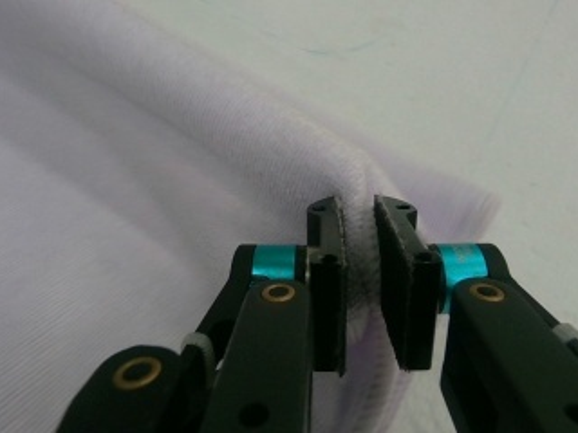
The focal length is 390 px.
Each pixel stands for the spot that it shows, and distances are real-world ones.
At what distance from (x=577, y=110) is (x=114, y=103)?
8.20 inches

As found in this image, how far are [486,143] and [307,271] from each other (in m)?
0.12

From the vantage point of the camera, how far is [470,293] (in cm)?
6.6

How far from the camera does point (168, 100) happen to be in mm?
152

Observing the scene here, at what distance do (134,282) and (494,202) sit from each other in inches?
5.21

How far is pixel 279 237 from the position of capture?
0.13 m

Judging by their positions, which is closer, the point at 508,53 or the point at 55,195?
the point at 55,195

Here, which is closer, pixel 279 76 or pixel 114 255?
pixel 114 255

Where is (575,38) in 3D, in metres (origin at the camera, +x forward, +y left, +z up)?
(0.208, -0.161, 0.100)

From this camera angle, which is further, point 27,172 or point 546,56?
point 546,56

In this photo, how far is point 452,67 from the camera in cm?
18.6

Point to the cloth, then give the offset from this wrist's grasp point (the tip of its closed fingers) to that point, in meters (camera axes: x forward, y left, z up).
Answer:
(159, 181), offset (0.022, 0.060, 0.020)

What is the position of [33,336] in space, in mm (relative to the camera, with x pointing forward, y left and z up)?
(115, 72, -34)

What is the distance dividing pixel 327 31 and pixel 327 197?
114 mm

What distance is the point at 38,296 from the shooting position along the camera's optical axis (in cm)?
12.0

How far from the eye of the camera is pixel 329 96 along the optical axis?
0.557 feet

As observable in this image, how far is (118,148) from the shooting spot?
0.14m

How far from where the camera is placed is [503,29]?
0.20m
